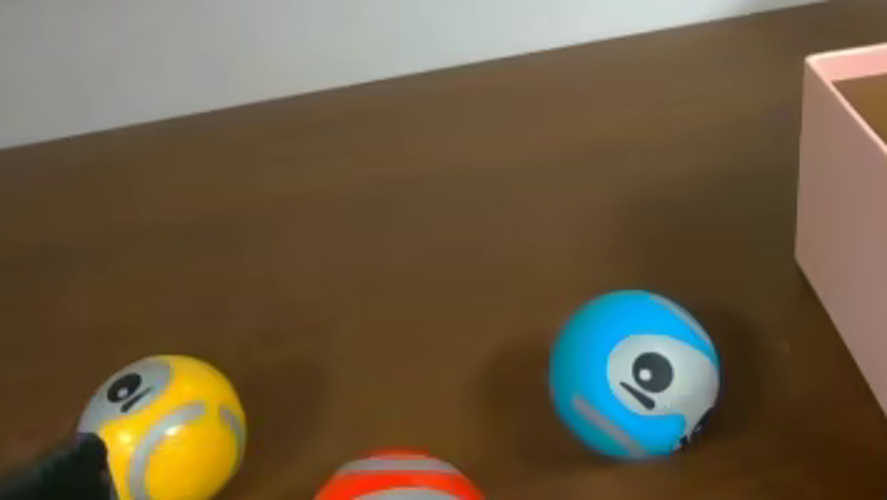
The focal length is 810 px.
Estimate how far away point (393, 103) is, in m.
0.578
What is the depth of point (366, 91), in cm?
60.1
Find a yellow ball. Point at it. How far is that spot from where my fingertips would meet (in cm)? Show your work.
Where the fingertips would meet: at (504, 474), depth ≈ 9.5 cm
Yellow ball: at (163, 413), depth ≈ 27.6 cm
Forward = object depth - fingertip depth = 27.6 - 9.5 = 18.1 cm
Right of the fingertips ≈ -11.9 cm
Down from the fingertips ≈ 4.4 cm
Straight-line distance = sqrt(forward^2 + right^2 + down^2) = sqrt(18.1^2 + (-11.9)^2 + 4.4^2) = 22.1 cm
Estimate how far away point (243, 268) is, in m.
0.436
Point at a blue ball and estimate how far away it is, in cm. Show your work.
Location: (635, 368)
Edges: (550, 373), (718, 373)
Apparent size = 718 - 550 = 168 px
True size ≈ 5.6 cm
Distance from the camera = focal length * true size / apparent size = 810 * 5.6 / 168 = 27.0 cm
